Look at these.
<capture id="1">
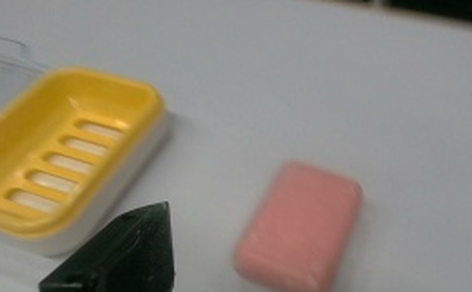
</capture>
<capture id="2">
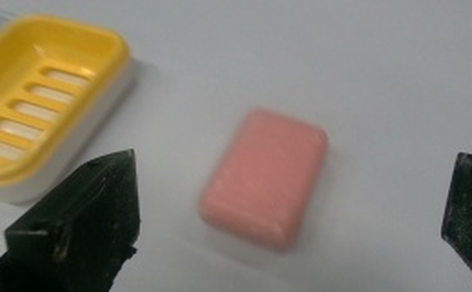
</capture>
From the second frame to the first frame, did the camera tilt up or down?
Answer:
up
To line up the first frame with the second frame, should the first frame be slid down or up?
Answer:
up
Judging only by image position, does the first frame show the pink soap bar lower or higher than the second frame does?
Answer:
lower
